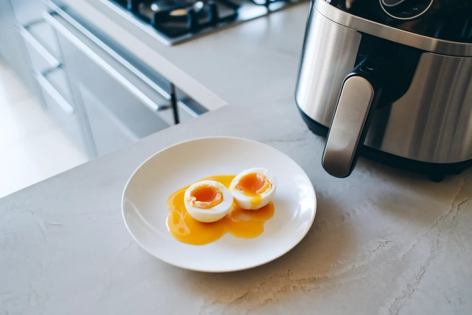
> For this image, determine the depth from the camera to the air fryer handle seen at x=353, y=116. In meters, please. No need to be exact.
0.67
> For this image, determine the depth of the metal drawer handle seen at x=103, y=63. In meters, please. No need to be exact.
1.16
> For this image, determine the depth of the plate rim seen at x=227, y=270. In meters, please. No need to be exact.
0.63
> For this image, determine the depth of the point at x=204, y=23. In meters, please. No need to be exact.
1.05
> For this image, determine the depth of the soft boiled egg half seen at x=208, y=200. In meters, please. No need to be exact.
0.70
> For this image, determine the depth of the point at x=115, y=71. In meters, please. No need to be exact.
1.14
